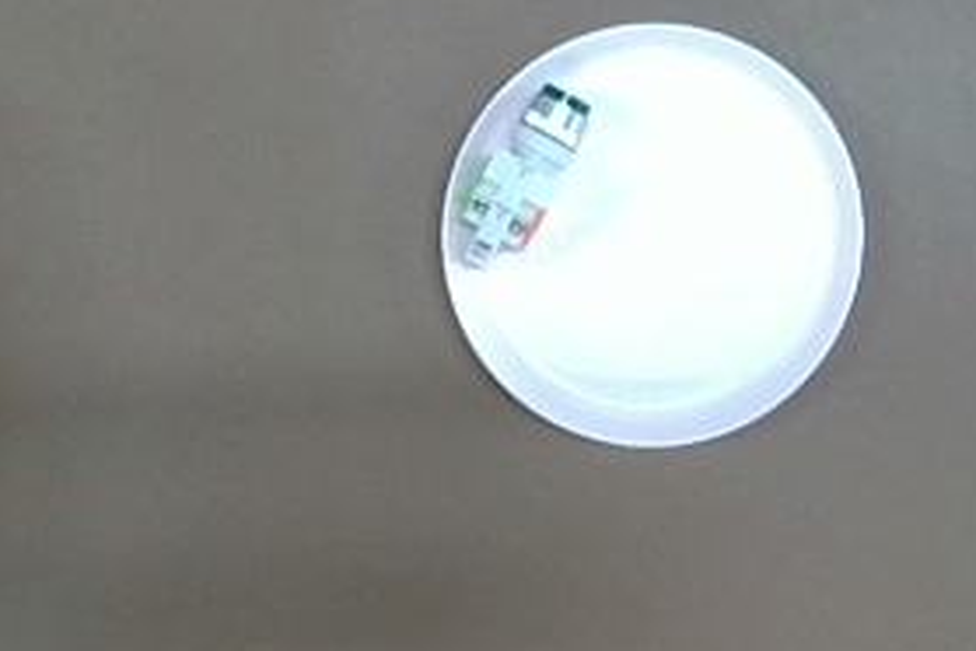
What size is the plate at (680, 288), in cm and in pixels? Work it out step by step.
Physical size ~ 18.5 cm
Opposite edges: (652, 26), (652, 446)
Size in pixels = 446 - 26 = 420 px
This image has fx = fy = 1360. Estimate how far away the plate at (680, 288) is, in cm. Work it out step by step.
Distance from the camera = focal length * physical size / size in pixels = 1360 * 18.5 / 420 = 59.9 cm
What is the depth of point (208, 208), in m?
0.618
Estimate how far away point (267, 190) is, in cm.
61.6
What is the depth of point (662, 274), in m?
0.613
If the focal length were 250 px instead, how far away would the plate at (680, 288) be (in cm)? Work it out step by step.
Distance from the camera = focal length * physical size / size in pixels = 250 * 18.5 / 420 = 11.0 cm
